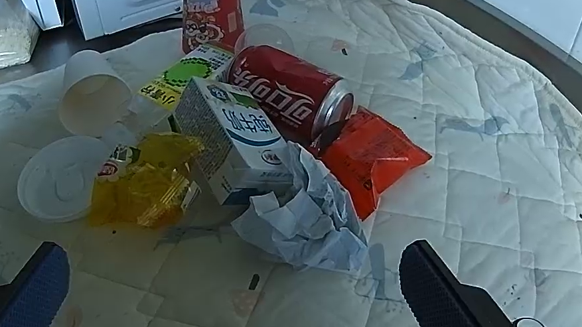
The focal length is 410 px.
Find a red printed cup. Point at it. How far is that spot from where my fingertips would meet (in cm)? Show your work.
Where the fingertips would meet: at (233, 244), depth: about 12.9 cm
Red printed cup: at (212, 4), depth: about 42.0 cm
Forward = object depth - fingertip depth = 42.0 - 12.9 = 29.1 cm
Right of the fingertips: about -2.1 cm
Down from the fingertips: about -17.1 cm
Distance = sqrt(forward^2 + right^2 + down^2) = sqrt(29.1^2 + (-2.1)^2 + (-17.1)^2) = 33.8 cm
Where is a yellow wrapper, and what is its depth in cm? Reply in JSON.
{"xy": [145, 179], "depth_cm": 27.3}
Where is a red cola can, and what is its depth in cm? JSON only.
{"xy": [289, 93], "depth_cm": 35.5}
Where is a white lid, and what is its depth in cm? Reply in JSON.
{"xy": [55, 177], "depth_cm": 35.8}
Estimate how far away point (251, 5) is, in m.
0.544
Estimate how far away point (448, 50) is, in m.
0.393
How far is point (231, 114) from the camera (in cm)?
32.2
